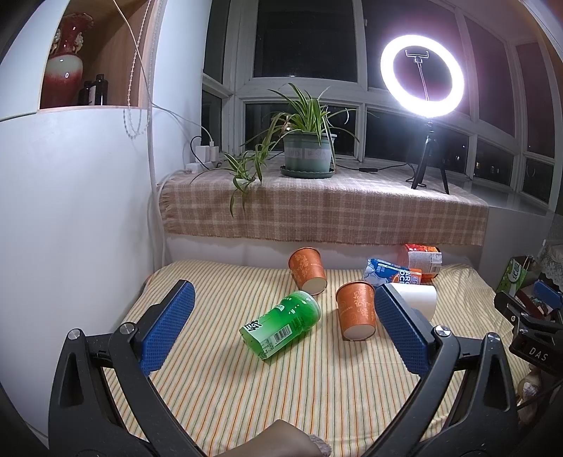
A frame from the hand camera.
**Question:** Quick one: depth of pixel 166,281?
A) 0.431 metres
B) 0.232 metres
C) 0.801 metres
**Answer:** A) 0.431 metres

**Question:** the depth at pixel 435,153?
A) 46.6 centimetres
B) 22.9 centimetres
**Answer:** A) 46.6 centimetres

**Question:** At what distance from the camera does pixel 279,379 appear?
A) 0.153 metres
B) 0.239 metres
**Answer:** B) 0.239 metres

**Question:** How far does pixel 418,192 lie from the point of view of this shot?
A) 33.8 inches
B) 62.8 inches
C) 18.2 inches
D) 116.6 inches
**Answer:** C) 18.2 inches

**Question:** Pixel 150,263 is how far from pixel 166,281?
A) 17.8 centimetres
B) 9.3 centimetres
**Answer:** B) 9.3 centimetres

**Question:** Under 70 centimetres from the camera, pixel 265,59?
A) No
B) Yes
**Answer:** A) No

